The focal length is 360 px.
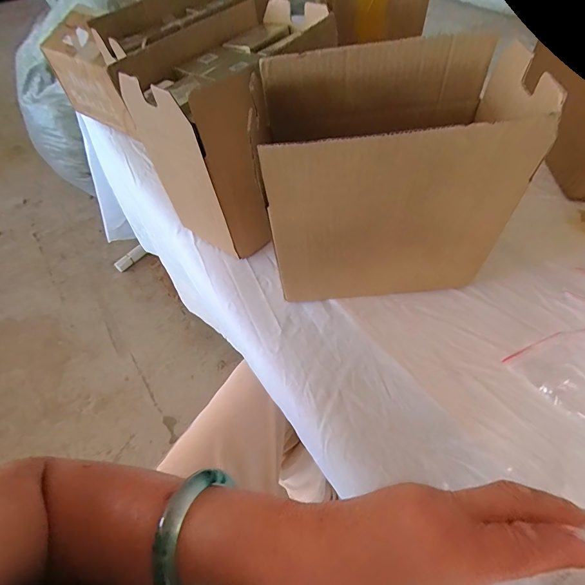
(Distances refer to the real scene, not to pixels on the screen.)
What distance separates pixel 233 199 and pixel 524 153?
30.4 cm

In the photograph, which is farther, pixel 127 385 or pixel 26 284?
pixel 26 284

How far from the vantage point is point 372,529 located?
17.5 centimetres

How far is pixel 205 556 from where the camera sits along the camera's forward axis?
19.1 centimetres

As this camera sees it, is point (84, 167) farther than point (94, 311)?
Yes

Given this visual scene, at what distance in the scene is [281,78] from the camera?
349 mm

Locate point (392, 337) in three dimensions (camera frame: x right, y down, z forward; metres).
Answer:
(0.114, 0.052, 0.413)

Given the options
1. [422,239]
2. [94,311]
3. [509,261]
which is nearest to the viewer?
[422,239]

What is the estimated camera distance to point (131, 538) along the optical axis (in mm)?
211

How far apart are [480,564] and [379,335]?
0.883ft

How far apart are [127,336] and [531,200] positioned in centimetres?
112.8

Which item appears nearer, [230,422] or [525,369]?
[525,369]

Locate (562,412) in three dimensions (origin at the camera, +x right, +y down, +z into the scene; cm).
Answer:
(25.4, 11.3, 34.1)

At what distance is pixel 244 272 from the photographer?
48.8 centimetres

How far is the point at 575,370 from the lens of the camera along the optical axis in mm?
358

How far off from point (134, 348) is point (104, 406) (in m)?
0.187

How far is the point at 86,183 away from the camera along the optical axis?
1.441m

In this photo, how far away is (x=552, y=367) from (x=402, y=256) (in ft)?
0.609

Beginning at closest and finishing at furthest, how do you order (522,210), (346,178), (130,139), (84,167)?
(346,178)
(522,210)
(130,139)
(84,167)

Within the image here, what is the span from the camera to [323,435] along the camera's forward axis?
360 millimetres

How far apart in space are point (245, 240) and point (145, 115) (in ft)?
0.603

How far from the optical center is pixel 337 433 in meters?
0.356

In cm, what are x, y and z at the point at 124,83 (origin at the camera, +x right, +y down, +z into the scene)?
(-17.6, -21.8, 37.8)
